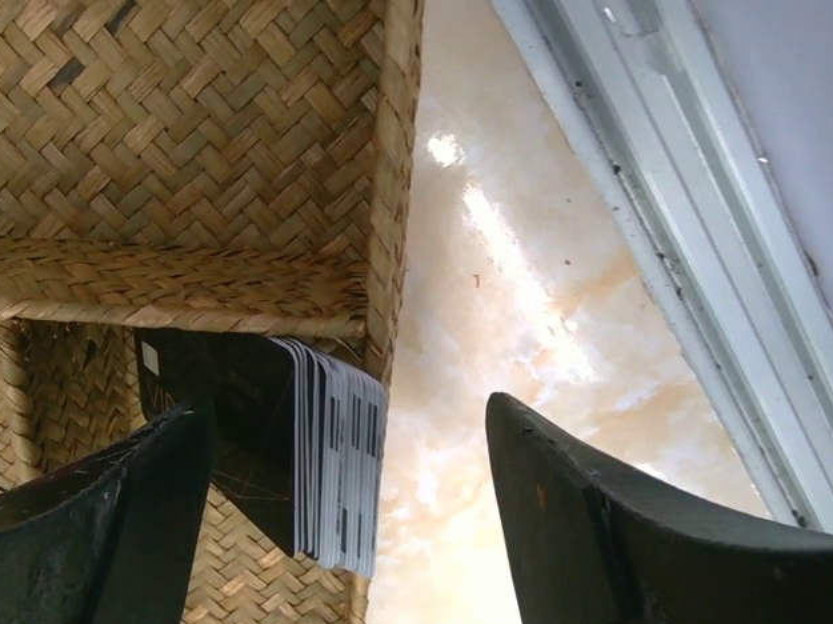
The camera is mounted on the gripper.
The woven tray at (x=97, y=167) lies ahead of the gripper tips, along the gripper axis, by 0.064 m.
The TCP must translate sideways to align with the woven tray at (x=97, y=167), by 0.075 m left.
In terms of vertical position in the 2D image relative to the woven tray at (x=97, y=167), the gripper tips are further down.
